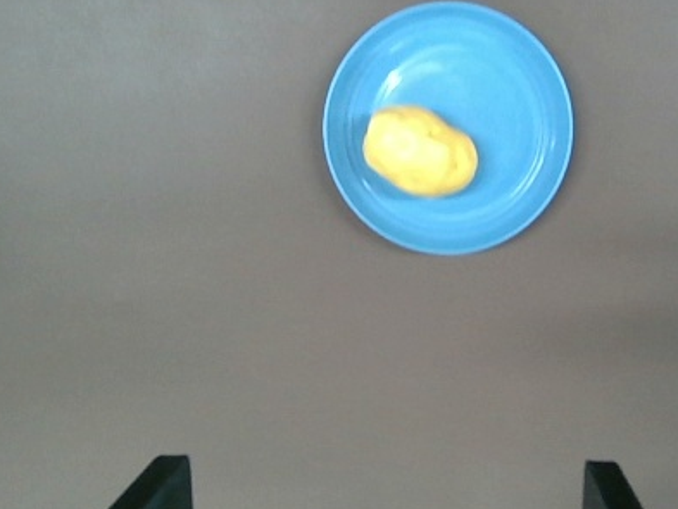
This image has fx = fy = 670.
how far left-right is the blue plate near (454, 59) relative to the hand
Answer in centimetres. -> 2.8 centimetres right.
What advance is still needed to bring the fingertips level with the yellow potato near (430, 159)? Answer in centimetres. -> About 35.4 centimetres, forward only.
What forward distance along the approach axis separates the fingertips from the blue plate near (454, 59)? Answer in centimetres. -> 39.7 centimetres or so.
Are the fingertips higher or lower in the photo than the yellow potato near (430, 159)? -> In the photo, the fingertips appear lower than the yellow potato near (430, 159).
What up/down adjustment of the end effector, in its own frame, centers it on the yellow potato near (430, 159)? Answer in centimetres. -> The gripper should go 7.3 centimetres up.
